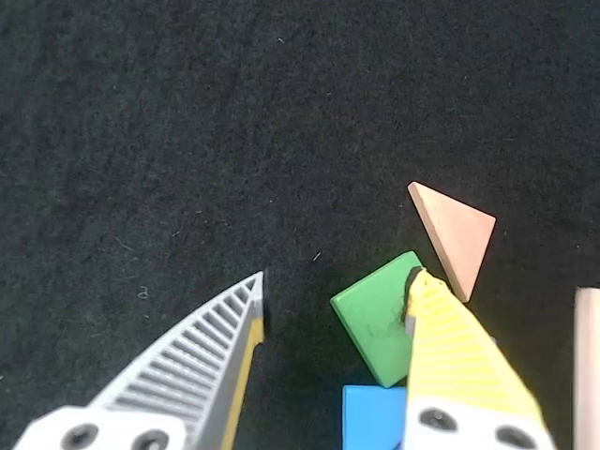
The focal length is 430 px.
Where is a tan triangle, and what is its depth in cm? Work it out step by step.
Pixel: (455, 234)
Endpoints: (433, 245), (494, 217)
Size in the image = sqrt((494 - 433)**2 + (245 - 217)**2) = 67 px
True size ~ 2.7 cm
Distance from the camera = focal length * true size / size in the image = 430 * 2.7 / 67 = 17.3 cm
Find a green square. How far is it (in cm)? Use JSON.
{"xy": [370, 323], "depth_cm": 15.0}
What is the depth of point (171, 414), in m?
0.079
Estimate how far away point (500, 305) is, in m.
0.162
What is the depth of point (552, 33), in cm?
18.9
